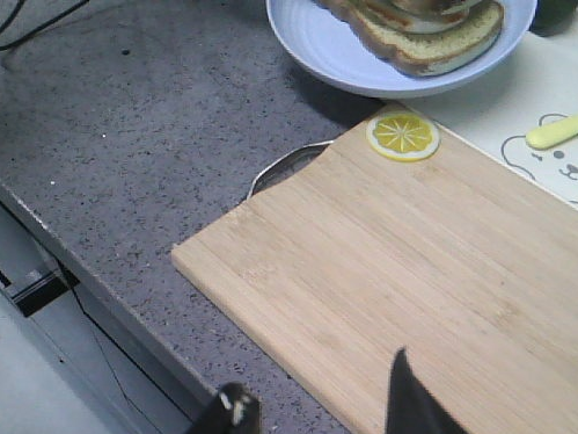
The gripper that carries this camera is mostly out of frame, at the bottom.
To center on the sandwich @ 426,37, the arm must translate right.
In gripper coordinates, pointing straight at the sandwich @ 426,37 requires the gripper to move up.
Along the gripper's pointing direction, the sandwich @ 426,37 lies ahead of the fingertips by 43.1 cm.
